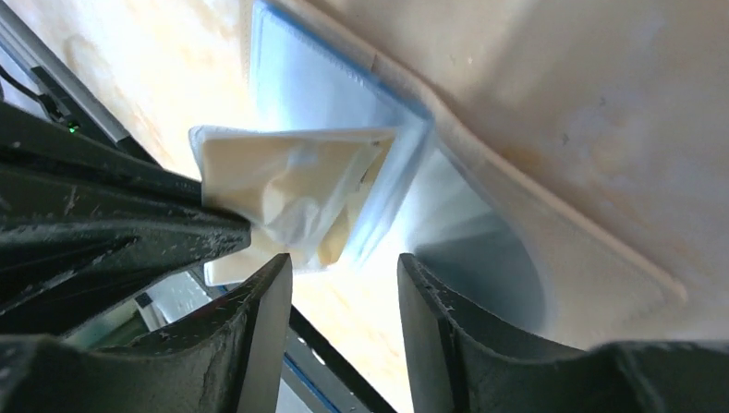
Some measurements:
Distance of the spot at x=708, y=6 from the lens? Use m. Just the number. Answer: 0.070
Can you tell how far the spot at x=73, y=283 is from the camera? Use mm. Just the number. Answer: 106
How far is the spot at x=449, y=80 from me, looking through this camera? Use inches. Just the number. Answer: 4.3
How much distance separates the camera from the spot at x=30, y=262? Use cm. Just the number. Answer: 9.3
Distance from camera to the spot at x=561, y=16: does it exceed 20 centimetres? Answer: No
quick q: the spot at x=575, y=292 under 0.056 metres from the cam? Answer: No
